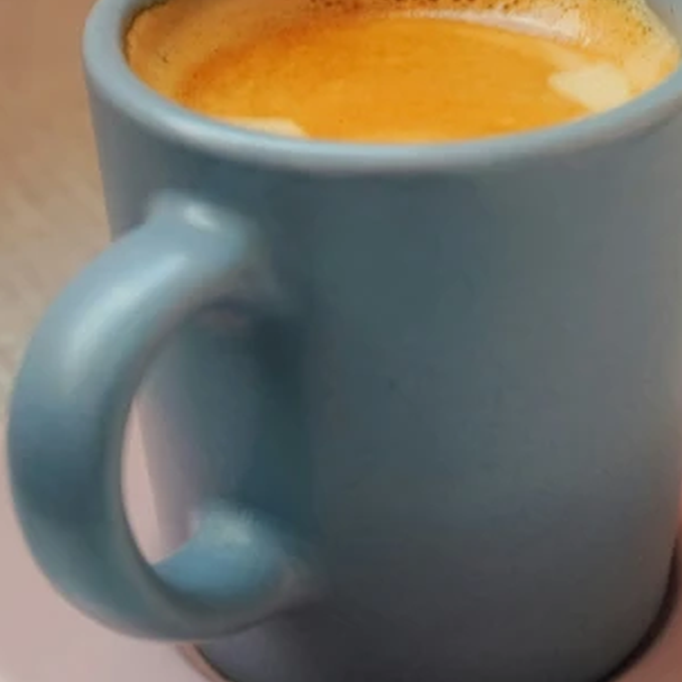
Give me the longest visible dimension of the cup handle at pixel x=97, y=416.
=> 4.4 cm
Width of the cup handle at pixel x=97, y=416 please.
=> 2.8 cm
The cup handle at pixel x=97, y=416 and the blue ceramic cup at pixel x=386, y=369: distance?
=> 3.3 cm
